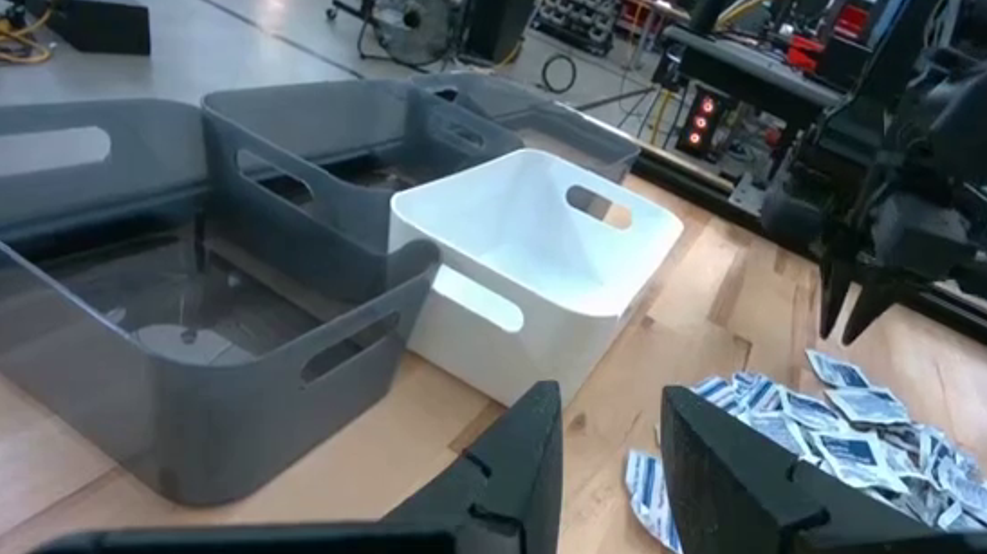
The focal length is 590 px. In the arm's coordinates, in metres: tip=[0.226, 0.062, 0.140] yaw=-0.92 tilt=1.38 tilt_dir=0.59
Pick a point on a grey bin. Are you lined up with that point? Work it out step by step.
Grey bin: at (195, 322)
Spot straight below the gripper: below the picture
Gap right in the picture: about -0.179 m
Gap up in the picture: about 0.199 m
Picture right, in the arm's axes = (cos(yaw), sin(yaw)) = (cos(-0.92), sin(-0.92)) = (0.606, -0.796)
Picture up, in the arm's axes = (-sin(yaw), cos(yaw)) = (0.796, 0.606)
Move = gap right * picture right + gap up * picture up = -0.179 * (0.606, -0.796) + 0.199 * (0.796, 0.606) = (0.050, 0.263) m
Goal = tip + move = (0.226, 0.062) + (0.050, 0.263) = (0.276, 0.325) m
Distance to move = sqrt(0.050^2 + 0.263^2) = 0.268 m
Lined up (within 0.02 m)? 0.268 >= 0.02, so no
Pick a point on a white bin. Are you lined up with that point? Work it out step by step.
White bin: at (545, 273)
Spot straight below the gripper: below the picture
Gap right in the picture: about 0.025 m
Gap up in the picture: about 0.338 m
Picture right, in the arm's axes = (cos(yaw), sin(yaw)) = (cos(-0.92), sin(-0.92)) = (0.606, -0.796)
Picture up, in the arm's axes = (-sin(yaw), cos(yaw)) = (0.796, 0.606)
Move = gap right * picture right + gap up * picture up = 0.025 * (0.606, -0.796) + 0.338 * (0.796, 0.606) = (0.284, 0.185) m
Goal = tip + move = (0.226, 0.062) + (0.284, 0.185) = (0.510, 0.247) m
Distance to move = sqrt(0.284^2 + 0.185^2) = 0.339 m
Lined up (within 0.02 m)? 0.339 >= 0.02, so no
